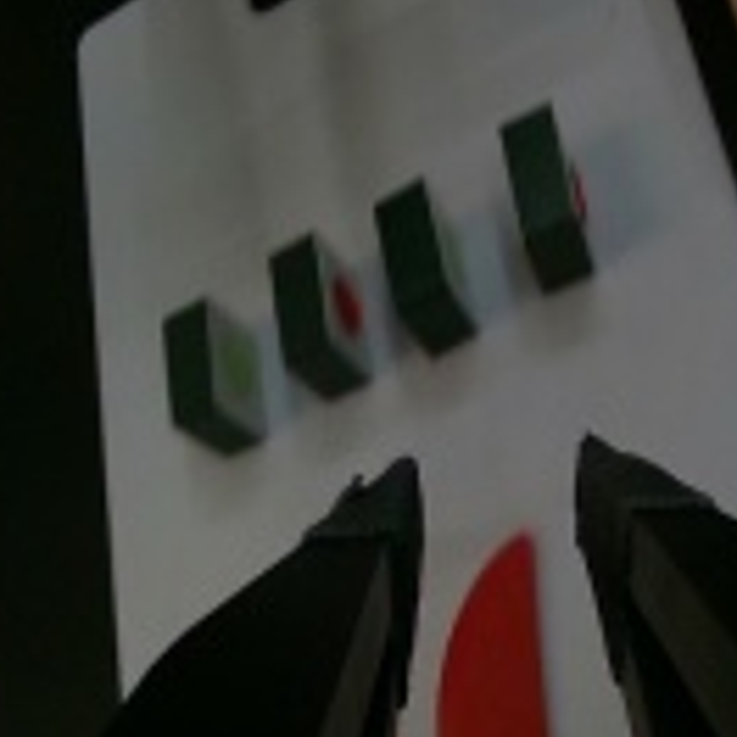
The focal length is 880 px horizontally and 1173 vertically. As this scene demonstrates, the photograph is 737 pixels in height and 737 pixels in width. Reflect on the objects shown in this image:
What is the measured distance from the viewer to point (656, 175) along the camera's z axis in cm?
32.2

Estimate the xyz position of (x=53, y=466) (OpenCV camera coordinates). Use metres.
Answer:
(-0.141, 0.033, 0.408)

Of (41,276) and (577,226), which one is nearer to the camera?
(577,226)

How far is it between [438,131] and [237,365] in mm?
111

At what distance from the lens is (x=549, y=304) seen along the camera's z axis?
1.072 feet

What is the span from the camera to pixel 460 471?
12.75 inches

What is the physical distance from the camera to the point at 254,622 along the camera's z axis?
93mm

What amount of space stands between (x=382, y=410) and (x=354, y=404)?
0.041ft

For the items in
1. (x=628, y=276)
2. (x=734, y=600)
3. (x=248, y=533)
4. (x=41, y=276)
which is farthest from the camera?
(x=41, y=276)

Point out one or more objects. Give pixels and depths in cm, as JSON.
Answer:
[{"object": "sushi", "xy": [421, 254], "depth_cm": 31.6}]

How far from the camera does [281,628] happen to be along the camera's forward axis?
0.303 ft

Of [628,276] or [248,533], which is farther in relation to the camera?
[248,533]

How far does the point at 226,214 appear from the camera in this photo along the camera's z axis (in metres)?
0.41

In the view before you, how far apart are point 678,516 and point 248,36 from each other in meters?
0.36

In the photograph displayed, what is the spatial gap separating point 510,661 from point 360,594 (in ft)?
0.69

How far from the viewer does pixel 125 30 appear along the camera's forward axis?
46.9 centimetres

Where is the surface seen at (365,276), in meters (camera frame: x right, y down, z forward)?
(-0.001, -0.028, 0.365)

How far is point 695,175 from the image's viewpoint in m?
0.32
